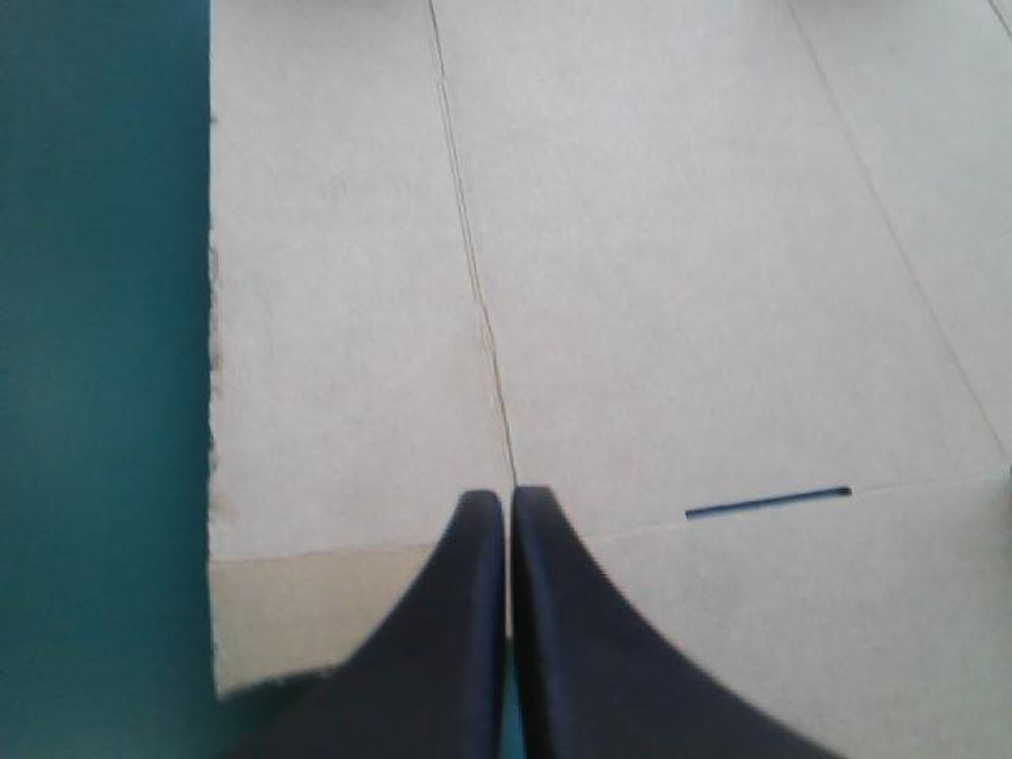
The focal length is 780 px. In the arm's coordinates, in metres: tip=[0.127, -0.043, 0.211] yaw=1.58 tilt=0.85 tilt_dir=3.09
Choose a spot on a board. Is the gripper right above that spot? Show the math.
Board: pixel (680, 237)
Going straight down, the gripper lands at: (480, 656)
Error right in the picture: about 0.083 m
Error up in the picture: about 0.156 m
Picture right, in the arm's axes = (cos(yaw), sin(yaw)) = (cos(1.58), sin(1.58)) = (-0.009, 1.000)
Picture up, in the arm's axes = (-sin(yaw), cos(yaw)) = (-1.000, -0.009)
Move = error right * picture right + error up * picture up = 0.083 * (-0.009, 1.000) + 0.156 * (-1.000, -0.009) = (-0.157, 0.082) m
New position = tip + move = (0.127, -0.043) + (-0.157, 0.082) = (-0.030, 0.039) m
Distance to move = sqrt((-0.157)^2 + 0.082^2) = 0.177 m
Lined up (within 0.02 m)? 0.177 >= 0.02, so no
